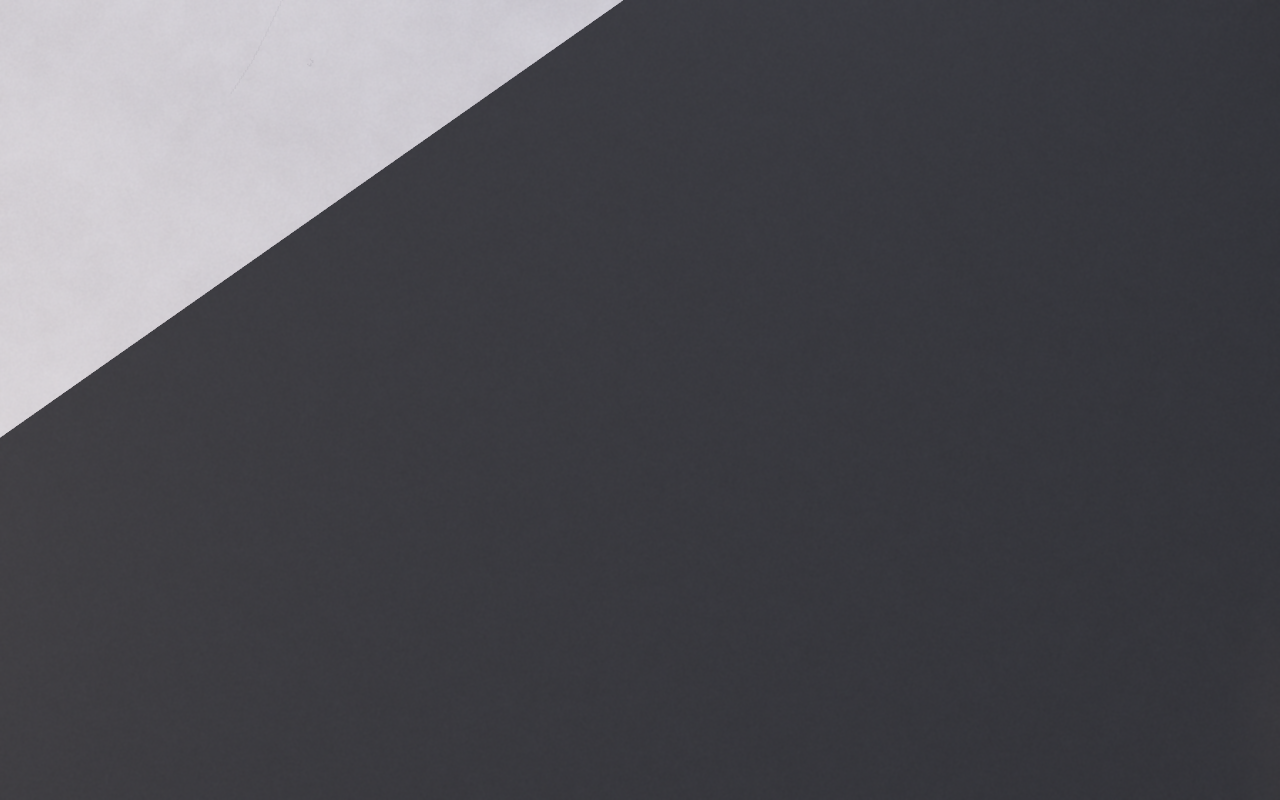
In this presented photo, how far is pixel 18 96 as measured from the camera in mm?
567

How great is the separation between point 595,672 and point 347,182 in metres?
0.318

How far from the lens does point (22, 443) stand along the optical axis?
0.268m

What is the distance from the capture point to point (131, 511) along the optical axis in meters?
0.267

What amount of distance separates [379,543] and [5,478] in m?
0.044

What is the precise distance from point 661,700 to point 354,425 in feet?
0.158

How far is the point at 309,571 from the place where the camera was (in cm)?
26.5

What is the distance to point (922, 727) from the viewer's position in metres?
0.262

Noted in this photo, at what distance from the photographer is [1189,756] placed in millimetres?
261

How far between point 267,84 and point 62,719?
1.074 ft

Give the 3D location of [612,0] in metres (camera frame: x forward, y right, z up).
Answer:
(0.572, -0.007, 0.099)

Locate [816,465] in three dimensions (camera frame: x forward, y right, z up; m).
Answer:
(0.268, 0.021, -0.008)

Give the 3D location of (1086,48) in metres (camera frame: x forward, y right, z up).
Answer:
(0.279, 0.054, 0.043)

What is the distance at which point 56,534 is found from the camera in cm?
26.6

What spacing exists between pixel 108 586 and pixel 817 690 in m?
0.082

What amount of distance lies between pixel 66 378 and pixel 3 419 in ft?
0.058

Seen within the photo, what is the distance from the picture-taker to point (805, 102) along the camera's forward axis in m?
0.277

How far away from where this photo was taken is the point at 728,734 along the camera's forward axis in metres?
0.262
